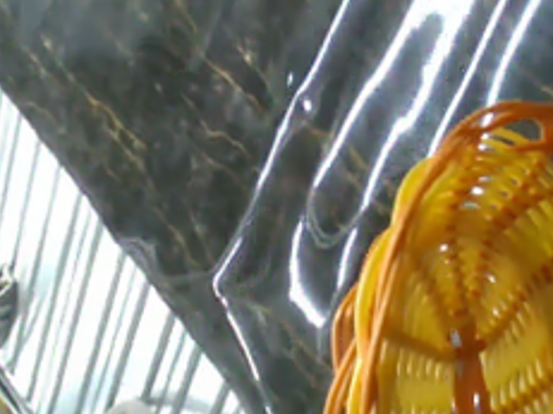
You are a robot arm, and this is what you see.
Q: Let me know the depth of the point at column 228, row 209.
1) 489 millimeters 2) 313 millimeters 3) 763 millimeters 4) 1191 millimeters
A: 3)
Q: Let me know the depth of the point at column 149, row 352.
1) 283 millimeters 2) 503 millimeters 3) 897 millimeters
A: 3)
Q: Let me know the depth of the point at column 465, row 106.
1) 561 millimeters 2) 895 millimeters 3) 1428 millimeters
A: 1)
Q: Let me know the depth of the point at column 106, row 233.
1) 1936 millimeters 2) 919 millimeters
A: 2)
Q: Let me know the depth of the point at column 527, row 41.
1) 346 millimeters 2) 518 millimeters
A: 2)
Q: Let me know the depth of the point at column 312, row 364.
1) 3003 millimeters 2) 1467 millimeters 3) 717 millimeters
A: 3)
